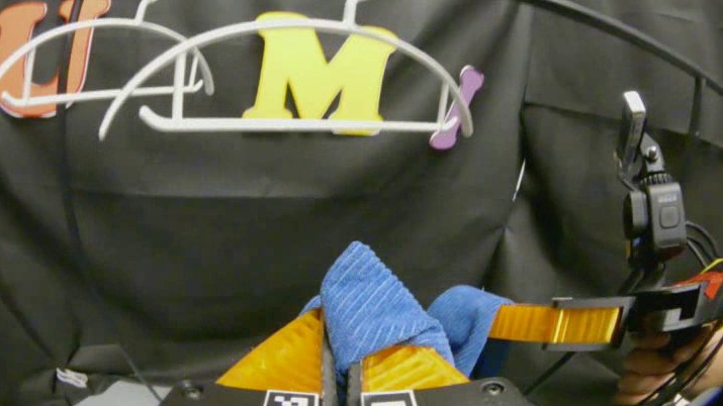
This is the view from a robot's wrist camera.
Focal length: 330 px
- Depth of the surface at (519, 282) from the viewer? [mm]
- About 1085 millimetres from the camera.
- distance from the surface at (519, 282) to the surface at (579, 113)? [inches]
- Close to 27.8 inches.
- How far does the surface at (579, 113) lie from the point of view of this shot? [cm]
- It's about 79.2 centimetres away.
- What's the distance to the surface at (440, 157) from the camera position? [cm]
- 86.5 centimetres, roughly.
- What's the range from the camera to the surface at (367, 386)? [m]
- Depth: 0.086 metres.
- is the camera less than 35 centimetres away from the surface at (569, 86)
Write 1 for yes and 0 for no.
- 0
